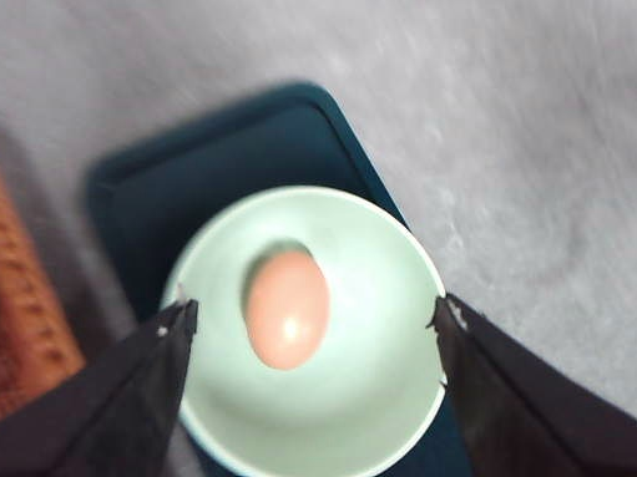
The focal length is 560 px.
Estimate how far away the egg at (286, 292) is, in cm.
29.7
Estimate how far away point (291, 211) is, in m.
0.302
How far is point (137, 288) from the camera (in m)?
0.316
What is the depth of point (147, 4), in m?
0.379
